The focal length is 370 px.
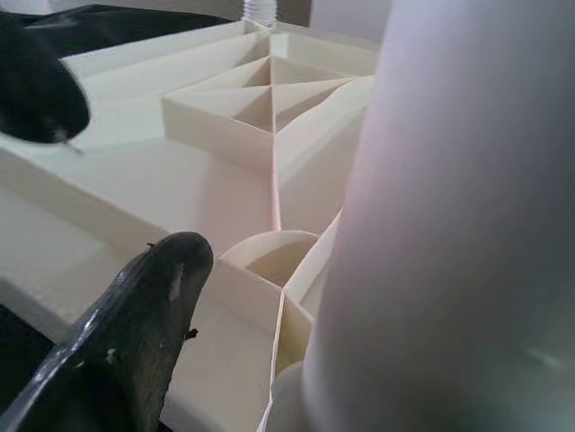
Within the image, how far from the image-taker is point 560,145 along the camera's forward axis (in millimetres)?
87

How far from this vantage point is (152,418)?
2.66 inches

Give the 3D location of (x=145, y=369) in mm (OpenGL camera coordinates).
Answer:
(-24, -27, -63)

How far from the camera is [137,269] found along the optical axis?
7.6 centimetres

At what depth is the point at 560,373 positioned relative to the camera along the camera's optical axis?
0.302 ft

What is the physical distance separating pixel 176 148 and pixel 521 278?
23.3 cm

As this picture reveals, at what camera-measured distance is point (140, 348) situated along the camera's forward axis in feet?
0.203

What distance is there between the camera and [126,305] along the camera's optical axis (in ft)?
0.208

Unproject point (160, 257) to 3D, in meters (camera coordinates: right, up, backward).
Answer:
(-0.027, -0.010, -0.078)

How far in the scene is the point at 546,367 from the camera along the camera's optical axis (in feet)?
0.314

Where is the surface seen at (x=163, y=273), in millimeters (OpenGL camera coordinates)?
(-26, -13, -75)

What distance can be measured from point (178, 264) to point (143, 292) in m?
0.012

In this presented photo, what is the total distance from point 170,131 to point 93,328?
0.246m

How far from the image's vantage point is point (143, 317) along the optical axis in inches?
2.53

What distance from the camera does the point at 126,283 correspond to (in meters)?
0.071

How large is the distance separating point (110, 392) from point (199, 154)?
0.727ft
